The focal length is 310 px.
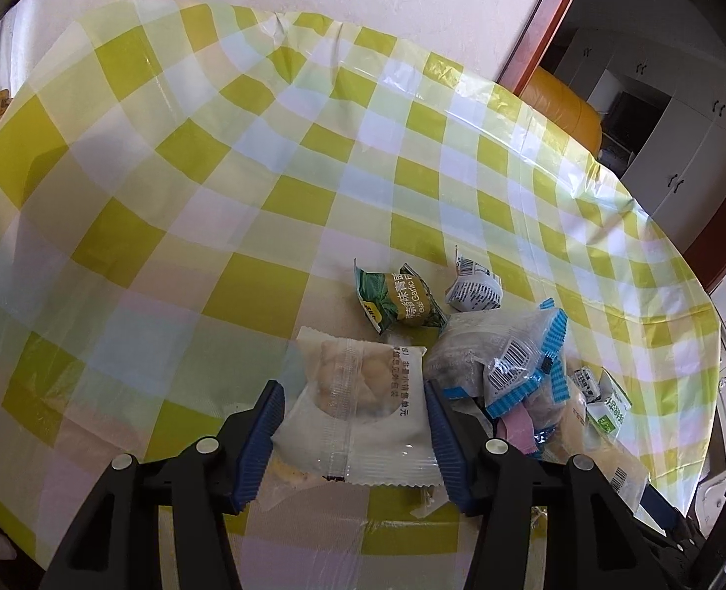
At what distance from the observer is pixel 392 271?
239 millimetres

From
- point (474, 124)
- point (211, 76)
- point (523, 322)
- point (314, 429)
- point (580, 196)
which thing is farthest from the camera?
point (580, 196)

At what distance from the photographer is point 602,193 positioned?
17.22 inches

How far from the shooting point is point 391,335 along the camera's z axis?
7.81 inches

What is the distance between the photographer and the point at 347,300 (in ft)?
0.676

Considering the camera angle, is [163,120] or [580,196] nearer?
[163,120]

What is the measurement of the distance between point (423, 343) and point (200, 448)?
0.161 m

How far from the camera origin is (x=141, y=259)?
166 mm

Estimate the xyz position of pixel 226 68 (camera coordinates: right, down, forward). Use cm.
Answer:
(-14.7, -25.6, 24.5)

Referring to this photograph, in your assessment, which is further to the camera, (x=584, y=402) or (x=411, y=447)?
(x=584, y=402)

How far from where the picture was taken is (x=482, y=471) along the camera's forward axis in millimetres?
65

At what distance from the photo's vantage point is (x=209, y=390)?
0.138 meters

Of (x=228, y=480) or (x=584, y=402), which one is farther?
(x=584, y=402)

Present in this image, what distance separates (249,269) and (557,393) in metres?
0.202

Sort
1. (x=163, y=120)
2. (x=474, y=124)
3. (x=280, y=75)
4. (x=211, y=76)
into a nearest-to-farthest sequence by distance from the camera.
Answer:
(x=163, y=120) < (x=211, y=76) < (x=280, y=75) < (x=474, y=124)

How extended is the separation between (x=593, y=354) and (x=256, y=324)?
0.349 metres

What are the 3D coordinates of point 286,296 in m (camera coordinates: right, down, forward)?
(-0.049, 0.001, 0.192)

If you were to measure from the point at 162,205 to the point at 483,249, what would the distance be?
0.308 meters

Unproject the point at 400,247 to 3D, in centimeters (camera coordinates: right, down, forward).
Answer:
(3.2, -4.1, 26.2)

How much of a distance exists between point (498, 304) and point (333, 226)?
0.486ft

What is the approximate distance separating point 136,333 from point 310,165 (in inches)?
8.94

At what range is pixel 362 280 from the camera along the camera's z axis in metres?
0.198

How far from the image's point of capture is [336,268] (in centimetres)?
22.2
